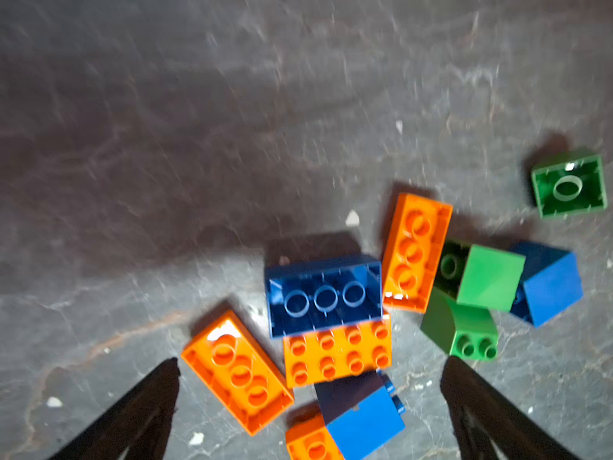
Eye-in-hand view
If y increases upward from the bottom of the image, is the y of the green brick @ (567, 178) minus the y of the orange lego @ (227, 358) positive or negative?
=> positive
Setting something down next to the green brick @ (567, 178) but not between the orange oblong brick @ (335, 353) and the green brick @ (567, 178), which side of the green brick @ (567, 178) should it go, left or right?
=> right
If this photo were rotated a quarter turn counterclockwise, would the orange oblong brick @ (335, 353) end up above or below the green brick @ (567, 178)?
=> below
